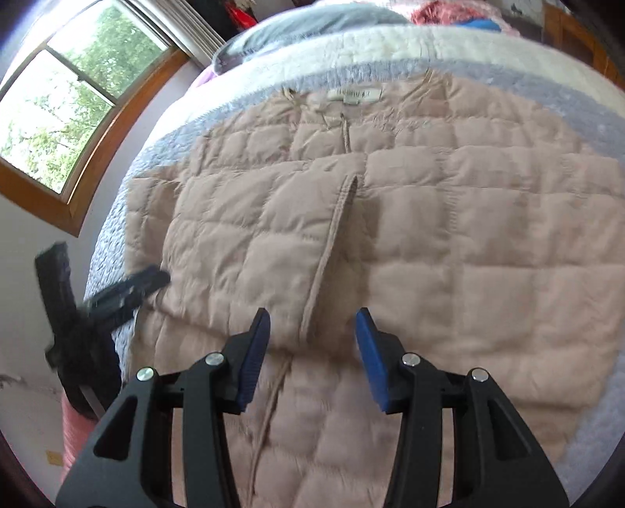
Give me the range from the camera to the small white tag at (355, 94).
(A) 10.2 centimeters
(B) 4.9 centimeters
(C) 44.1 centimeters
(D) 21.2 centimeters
D
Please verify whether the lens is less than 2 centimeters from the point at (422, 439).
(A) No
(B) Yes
A
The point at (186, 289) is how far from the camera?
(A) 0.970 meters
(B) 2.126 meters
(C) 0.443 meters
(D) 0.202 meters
D
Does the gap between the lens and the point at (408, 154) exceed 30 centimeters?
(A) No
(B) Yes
A
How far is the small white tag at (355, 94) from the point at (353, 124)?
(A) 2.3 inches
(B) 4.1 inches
A
